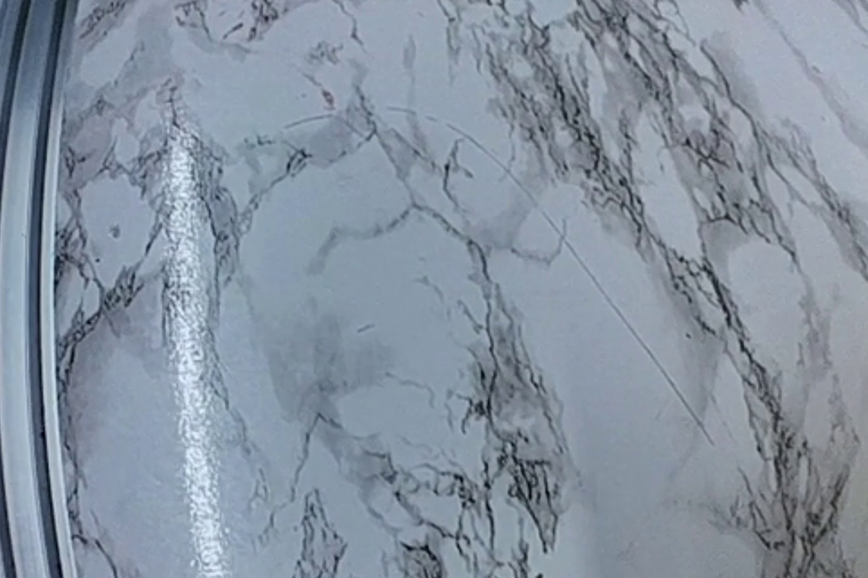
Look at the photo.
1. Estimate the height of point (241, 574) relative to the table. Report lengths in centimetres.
0.0
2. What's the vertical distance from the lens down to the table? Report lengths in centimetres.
25.8
